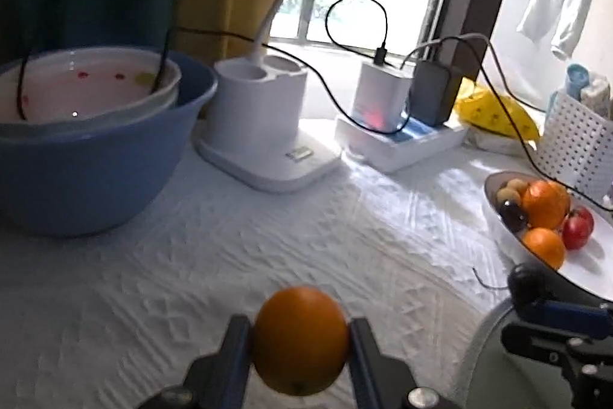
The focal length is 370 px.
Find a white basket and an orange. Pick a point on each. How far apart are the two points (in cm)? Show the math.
White basket: pixel (582, 150), depth ≈ 32.4 cm
Orange: pixel (300, 335), depth ≈ 10.4 cm
Difference across the image ≈ 35.2 cm
Depth difference = 32.4 - 10.4 = 22.0 cm
Total distance = √(difference across the image² + depth difference²) = √(35.2² + 22.0²) = 41.5 cm
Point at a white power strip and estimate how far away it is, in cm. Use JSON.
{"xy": [418, 141], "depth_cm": 32.7}
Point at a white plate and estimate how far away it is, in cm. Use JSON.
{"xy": [609, 269], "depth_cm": 24.9}
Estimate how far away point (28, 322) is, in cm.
14.0
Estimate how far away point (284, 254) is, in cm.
21.6
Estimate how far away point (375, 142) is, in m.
0.311
